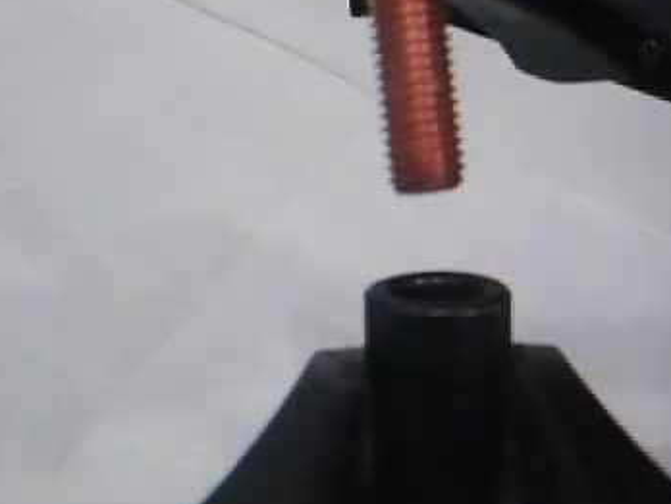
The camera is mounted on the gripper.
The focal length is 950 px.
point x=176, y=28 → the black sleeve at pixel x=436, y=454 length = 65.3 cm
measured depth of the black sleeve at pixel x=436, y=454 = 10.8 cm
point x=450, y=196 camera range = 66.5 cm
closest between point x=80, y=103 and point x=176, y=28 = point x=80, y=103
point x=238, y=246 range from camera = 56.2 cm
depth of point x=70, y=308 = 49.2 cm
